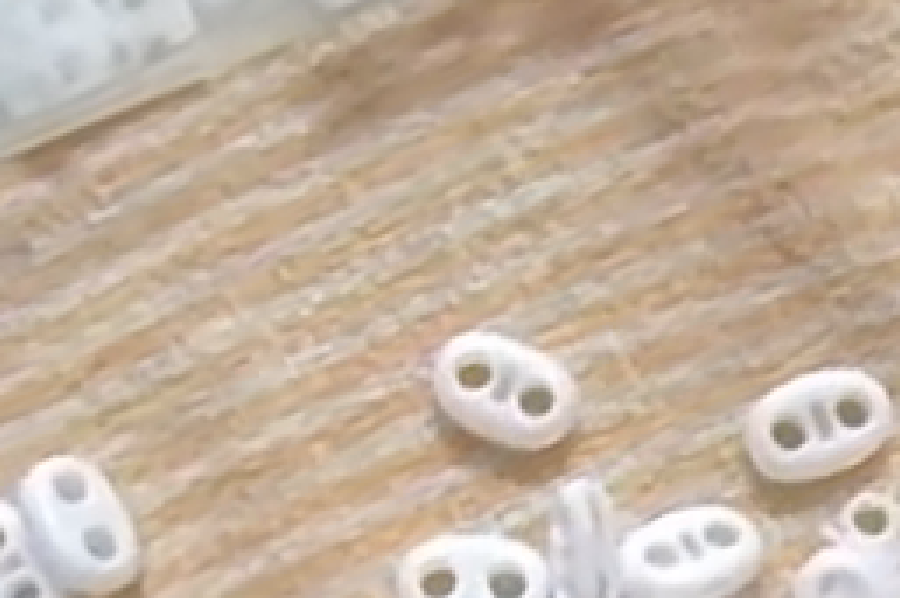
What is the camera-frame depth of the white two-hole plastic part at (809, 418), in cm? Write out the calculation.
Edges: (743, 426), (894, 426)
Physical span across the view ≈ 2.3 cm
Apparent span = 894 - 743 = 151 px
Focal length ≈ 2220 px
Distance from the camera = focal length * physical span / apparent span = 2220 * 2.3 / 151 = 33.8 cm
